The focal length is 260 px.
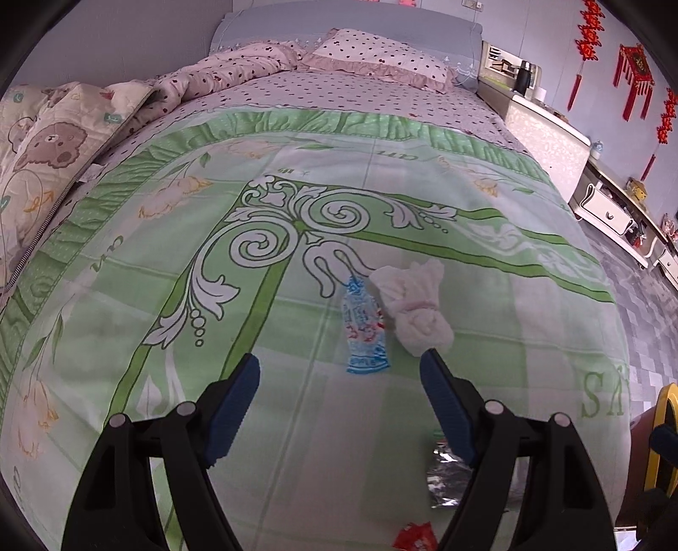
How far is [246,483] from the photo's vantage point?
12.2 centimetres

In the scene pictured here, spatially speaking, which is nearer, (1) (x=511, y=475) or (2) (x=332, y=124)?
(1) (x=511, y=475)

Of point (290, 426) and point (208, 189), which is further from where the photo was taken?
point (208, 189)

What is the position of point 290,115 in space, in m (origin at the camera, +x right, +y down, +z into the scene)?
(-0.111, -0.398, 0.494)

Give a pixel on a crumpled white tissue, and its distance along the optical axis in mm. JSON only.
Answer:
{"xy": [418, 305], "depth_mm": 175}

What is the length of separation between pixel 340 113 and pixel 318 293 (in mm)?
507

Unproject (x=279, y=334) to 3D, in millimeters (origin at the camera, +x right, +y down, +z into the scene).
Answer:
(-45, 34, 189)

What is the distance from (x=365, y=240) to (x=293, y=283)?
85 millimetres

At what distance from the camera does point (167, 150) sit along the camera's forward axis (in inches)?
15.22

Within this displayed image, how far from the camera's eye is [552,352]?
0.18 metres

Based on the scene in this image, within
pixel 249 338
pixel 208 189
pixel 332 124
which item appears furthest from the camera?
pixel 332 124

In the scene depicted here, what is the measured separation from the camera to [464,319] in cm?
20.2

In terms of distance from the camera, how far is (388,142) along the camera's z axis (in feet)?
1.36

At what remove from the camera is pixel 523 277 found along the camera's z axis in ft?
0.75

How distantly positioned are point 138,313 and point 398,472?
247 millimetres

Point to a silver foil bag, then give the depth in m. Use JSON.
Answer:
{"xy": [443, 475], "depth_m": 0.129}

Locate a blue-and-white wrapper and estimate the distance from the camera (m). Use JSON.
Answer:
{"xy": [365, 331], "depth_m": 0.182}

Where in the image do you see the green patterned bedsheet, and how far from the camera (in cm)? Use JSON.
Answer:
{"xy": [297, 424], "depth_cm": 15.0}

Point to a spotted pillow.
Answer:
(377, 55)

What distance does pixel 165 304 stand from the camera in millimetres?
196

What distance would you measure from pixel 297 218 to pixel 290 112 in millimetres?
428

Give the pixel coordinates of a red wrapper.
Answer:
[415,538]

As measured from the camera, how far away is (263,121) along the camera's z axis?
1.556 ft
